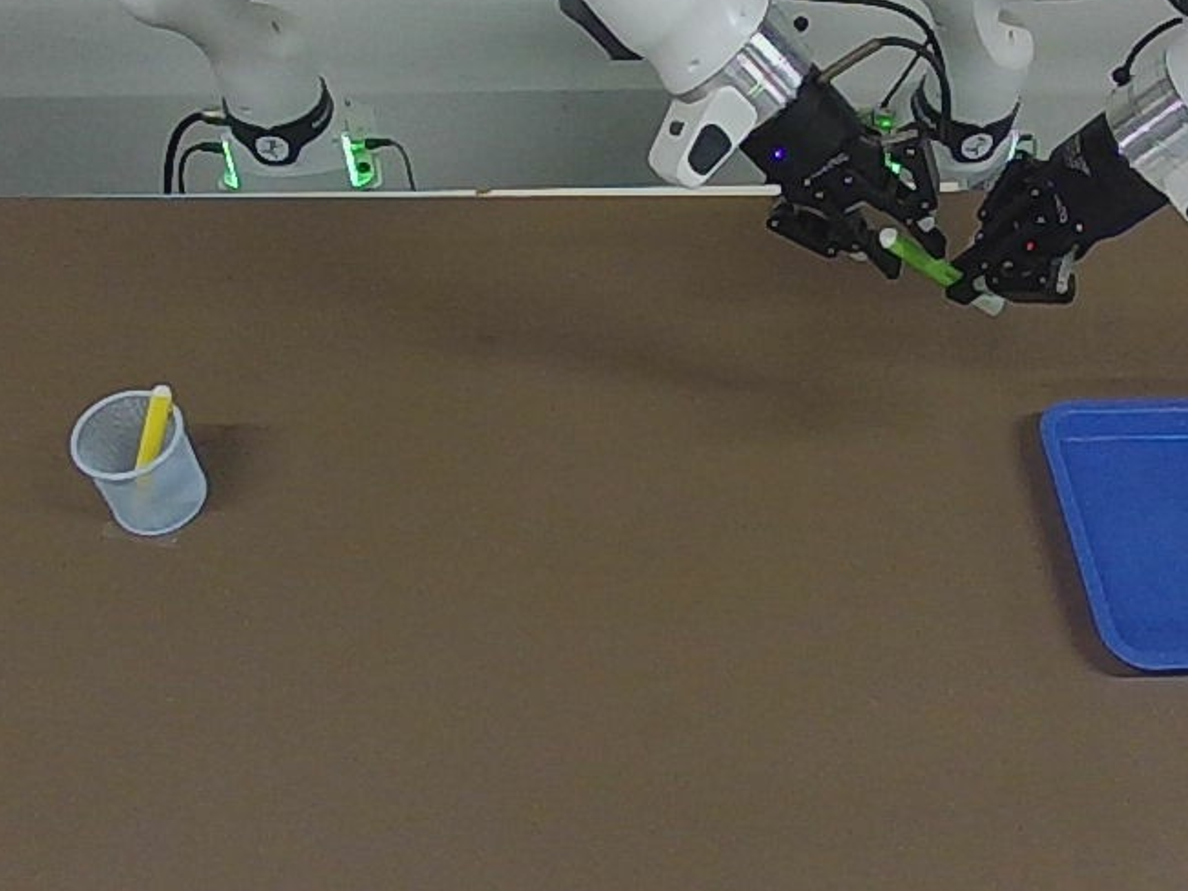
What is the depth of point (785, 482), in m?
1.030
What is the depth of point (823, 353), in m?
1.115
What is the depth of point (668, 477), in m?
1.032
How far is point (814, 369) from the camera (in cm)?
110.5
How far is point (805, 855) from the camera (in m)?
0.843
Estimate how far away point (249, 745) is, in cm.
88.1
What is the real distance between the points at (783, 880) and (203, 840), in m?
0.435
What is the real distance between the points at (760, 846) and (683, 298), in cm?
54.3
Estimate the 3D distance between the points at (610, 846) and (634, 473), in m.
0.332
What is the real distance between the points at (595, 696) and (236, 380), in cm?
47.4
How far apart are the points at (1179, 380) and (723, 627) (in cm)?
53.2
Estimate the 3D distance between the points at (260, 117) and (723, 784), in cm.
88.1
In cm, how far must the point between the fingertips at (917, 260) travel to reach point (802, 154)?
14.9
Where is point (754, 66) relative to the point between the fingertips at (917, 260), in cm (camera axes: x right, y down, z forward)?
-13.6, -10.5, -13.1
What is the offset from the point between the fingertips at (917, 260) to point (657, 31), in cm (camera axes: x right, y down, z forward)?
-19.7, -12.2, -14.6
